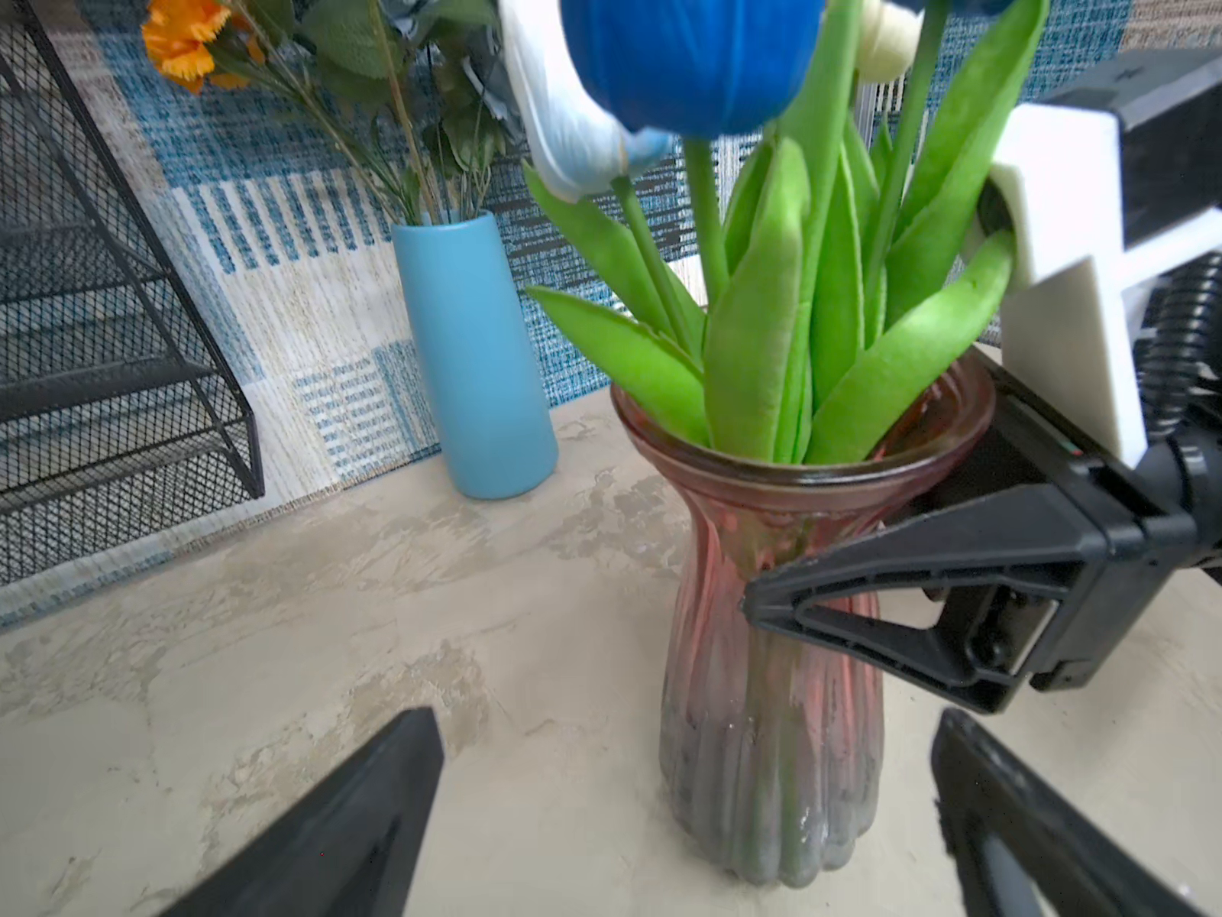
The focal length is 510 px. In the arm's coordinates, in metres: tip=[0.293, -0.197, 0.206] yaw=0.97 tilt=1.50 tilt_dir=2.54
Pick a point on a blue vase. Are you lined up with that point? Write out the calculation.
Blue vase: at (476, 358)
Going straight down, the gripper lands: below the image
Offset right in the image ≈ -0.153 m
Offset up in the image ≈ 0.317 m
Image right, in the arm's axes = (cos(yaw), sin(yaw)) = (cos(0.97), sin(0.97)) = (0.565, 0.825)
Image up, in the arm's axes = (-sin(yaw), cos(yaw)) = (-0.825, 0.565)
Move = offset right · image right + offset up · image up = -0.153 · (0.565, 0.825) + 0.317 · (-0.825, 0.565) = (-0.348, 0.053) m
Goal = tip + move = (0.293, -0.197) + (-0.348, 0.053) = (-0.055, -0.144) m
Length of the move = √((-0.348)² + 0.053²) = 0.352 m
Lined up (within 0.02 m)? 0.352 ≥ 0.02, so no
